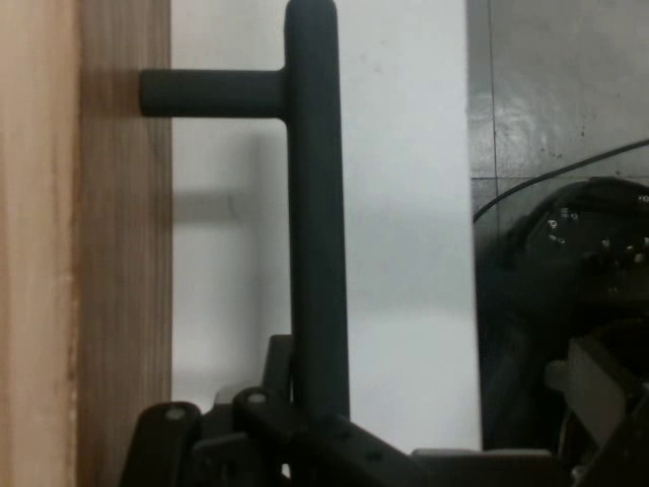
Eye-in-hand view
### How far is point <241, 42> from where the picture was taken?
Roughly 25.8 cm from the viewpoint.

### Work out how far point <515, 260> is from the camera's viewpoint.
I'd estimate 68.6 cm.

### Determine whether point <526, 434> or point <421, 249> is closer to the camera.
Point <421, 249> is the nearer one.

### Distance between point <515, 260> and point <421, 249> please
About 46.6 cm apart.

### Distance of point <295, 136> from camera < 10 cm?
no

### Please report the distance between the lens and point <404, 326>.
Depth: 25.1 cm.

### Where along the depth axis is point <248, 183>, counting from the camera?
Looks like 25.3 cm.

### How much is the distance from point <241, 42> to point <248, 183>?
About 6.0 cm, straight-line.

